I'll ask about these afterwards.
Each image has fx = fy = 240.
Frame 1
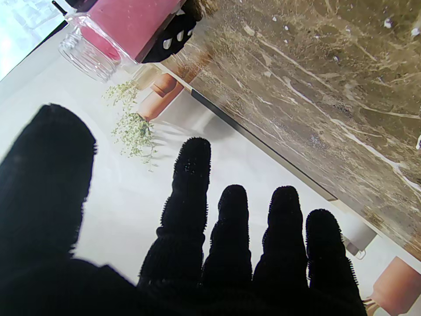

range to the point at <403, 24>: 12.7 centimeters
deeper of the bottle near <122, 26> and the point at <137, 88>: the point at <137, 88>
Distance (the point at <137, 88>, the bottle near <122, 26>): 62.9 centimeters
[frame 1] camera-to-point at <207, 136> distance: 69.1 centimeters
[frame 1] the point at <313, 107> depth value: 25.5 centimeters
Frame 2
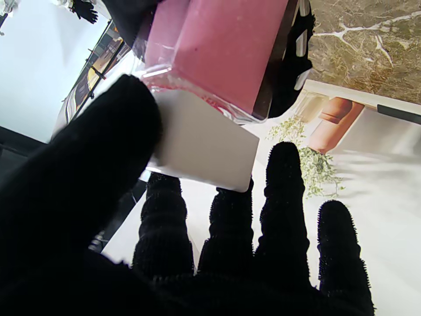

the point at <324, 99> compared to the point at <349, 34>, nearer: the point at <349, 34>
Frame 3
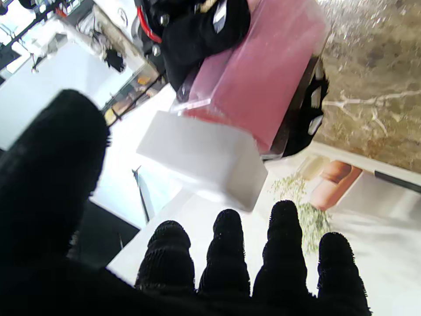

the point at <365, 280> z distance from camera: 48.8 centimeters
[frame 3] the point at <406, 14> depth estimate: 25.1 centimeters
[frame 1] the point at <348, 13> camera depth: 14.5 centimeters
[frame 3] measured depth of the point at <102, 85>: 305.1 centimeters
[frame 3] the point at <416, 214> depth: 49.8 centimeters
